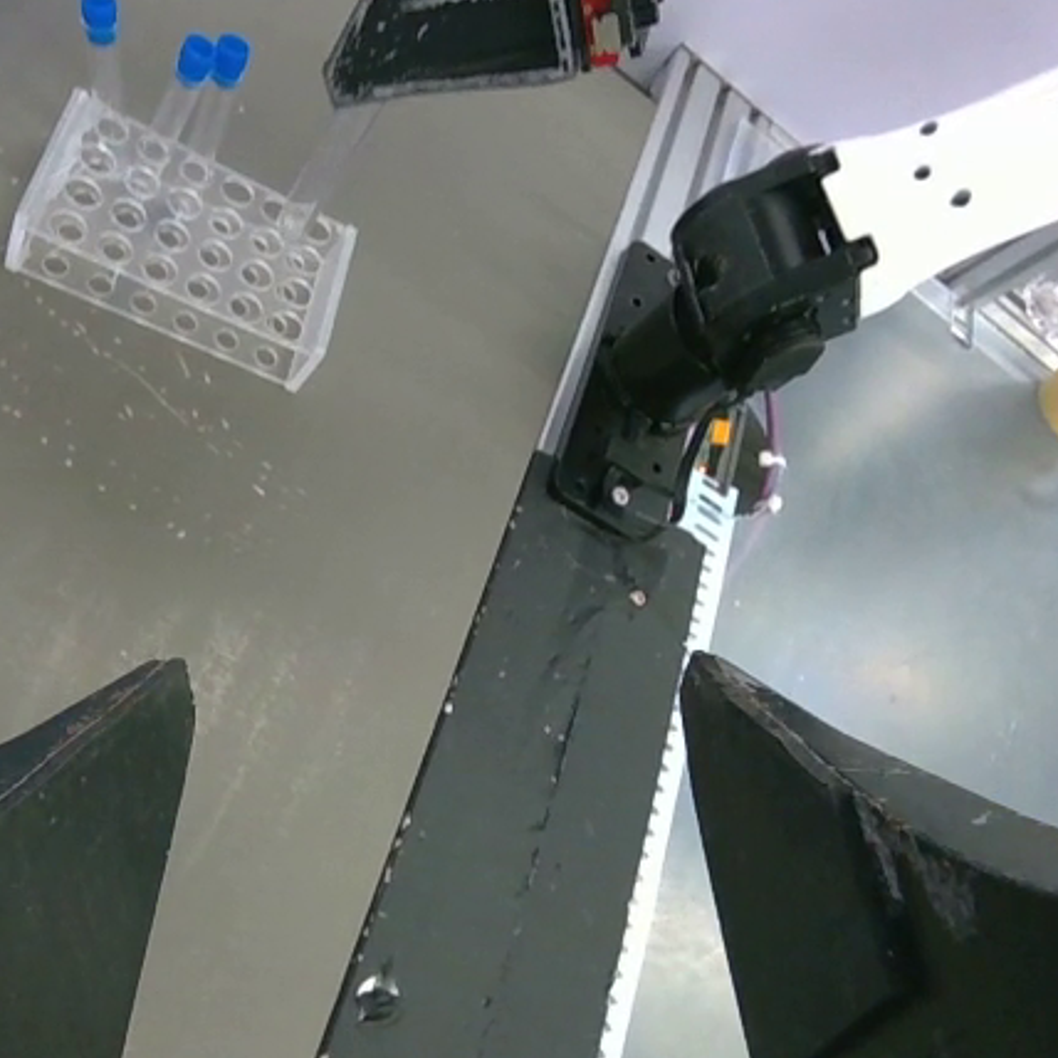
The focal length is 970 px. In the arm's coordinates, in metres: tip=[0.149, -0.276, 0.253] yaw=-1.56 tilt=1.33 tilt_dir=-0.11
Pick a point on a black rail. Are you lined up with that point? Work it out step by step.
Black rail: at (488, 807)
Spot straight below the gripper: (139, 859)
Gap right in the image ≈ 0.146 m
Gap up in the image ≈ 0.031 m
Image right, in the arm's axes = (cos(yaw), sin(yaw)) = (cos(-1.56), sin(-1.56)) = (0.011, -1.000)
Image up, in the arm's axes = (-sin(yaw), cos(yaw)) = (1.000, 0.011)
Move = gap right × image right + gap up × image up = 0.146 × (0.011, -1.000) + 0.031 × (1.000, 0.011) = (0.033, -0.146) m
Goal = tip + move = (0.149, -0.276) + (0.033, -0.146) = (0.182, -0.422) m
Length of the move = √(0.033² + (-0.146)²) = 0.150 m
Lined up (within 0.02 m)? 0.150 ≥ 0.02, so no
